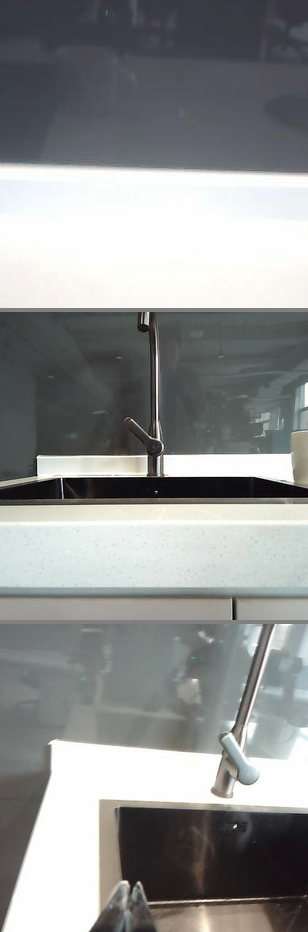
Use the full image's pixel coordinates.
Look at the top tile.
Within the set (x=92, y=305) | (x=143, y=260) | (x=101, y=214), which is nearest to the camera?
(x=92, y=305)

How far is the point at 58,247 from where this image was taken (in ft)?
1.512

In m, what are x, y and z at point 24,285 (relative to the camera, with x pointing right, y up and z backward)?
(-0.106, -0.108, -0.409)

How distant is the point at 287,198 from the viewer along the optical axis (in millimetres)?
522

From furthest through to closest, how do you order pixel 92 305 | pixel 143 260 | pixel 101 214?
pixel 101 214 > pixel 143 260 > pixel 92 305

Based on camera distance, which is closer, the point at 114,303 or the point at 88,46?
the point at 114,303

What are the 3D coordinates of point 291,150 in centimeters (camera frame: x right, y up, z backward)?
(14.5, 0.3, -51.9)

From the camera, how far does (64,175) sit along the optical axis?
0.489 m

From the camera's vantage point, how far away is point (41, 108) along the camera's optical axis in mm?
479

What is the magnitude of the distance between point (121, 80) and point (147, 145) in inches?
2.76

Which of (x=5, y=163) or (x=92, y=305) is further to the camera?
(x=5, y=163)

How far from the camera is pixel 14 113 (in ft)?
1.570

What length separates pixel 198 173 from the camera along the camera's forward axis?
50.6 cm

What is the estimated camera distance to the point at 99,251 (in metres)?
0.459

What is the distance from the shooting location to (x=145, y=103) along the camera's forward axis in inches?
19.09

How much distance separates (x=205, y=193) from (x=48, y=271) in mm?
177

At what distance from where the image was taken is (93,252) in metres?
0.456

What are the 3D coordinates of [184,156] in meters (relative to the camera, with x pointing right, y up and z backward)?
(0.031, -0.002, -0.510)

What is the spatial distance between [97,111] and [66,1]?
10.0 centimetres

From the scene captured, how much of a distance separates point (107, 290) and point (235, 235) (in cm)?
15.3

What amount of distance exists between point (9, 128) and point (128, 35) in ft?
0.472

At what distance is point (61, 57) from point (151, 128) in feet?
0.351
